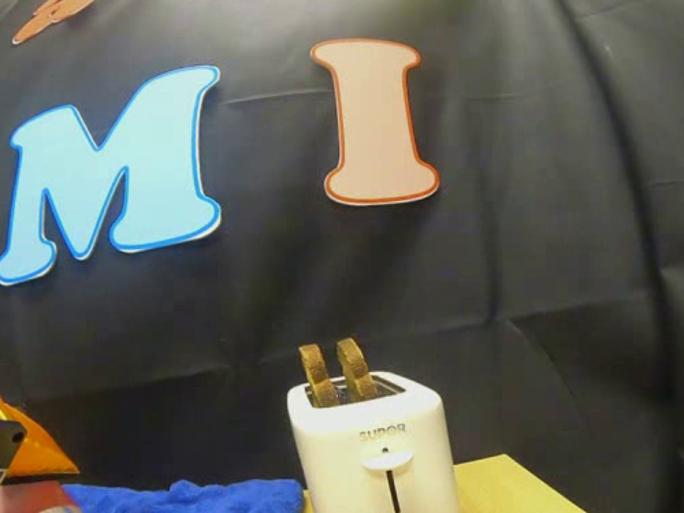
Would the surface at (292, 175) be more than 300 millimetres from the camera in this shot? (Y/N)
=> Y
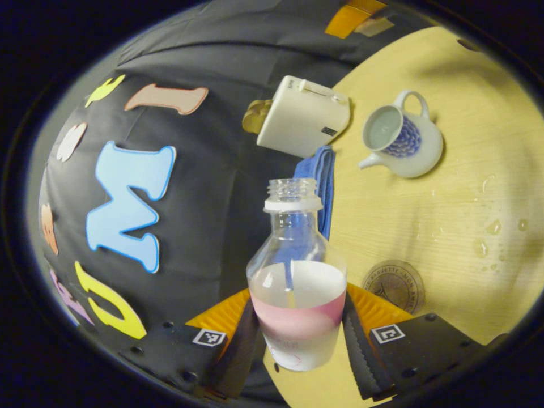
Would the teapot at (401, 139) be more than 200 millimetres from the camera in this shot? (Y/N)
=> N
